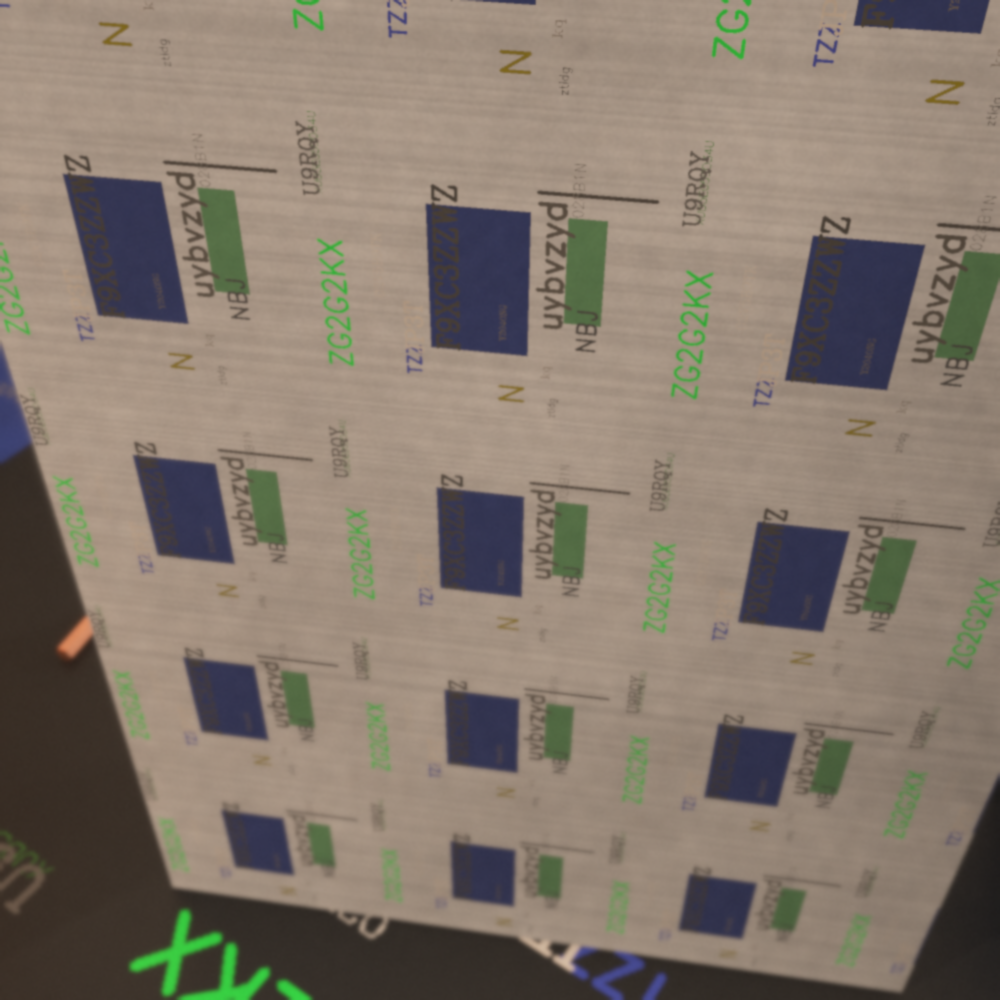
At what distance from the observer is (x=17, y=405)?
53.1 cm

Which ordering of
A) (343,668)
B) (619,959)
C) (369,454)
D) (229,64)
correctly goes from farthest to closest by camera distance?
1. (619,959)
2. (343,668)
3. (369,454)
4. (229,64)

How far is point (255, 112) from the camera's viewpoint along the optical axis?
0.652 ft

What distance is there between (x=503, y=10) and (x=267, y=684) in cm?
16.9

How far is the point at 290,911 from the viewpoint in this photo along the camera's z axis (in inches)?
14.28

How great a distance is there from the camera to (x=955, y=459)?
0.732 ft

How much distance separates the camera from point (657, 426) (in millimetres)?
228

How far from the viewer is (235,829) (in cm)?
34.1

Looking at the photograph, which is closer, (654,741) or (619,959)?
(654,741)

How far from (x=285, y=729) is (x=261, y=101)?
0.161m

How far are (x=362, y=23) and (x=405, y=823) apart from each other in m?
0.207

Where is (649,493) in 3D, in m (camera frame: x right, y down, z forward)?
(0.028, -0.001, 0.239)

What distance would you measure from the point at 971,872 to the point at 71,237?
0.302m

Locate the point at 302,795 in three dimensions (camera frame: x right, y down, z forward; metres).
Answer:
(-0.050, 0.075, 0.325)

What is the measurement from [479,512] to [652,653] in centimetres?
5.1

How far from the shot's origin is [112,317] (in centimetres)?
23.1

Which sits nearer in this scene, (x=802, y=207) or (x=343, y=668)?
(x=802, y=207)

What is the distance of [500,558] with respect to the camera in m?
0.257

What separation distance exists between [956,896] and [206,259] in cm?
28.0

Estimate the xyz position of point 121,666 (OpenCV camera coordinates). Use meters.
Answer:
(-0.089, 0.039, 0.300)

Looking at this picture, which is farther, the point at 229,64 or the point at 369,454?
the point at 369,454

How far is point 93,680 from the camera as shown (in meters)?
0.424

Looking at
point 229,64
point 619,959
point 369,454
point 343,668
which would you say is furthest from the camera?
point 619,959
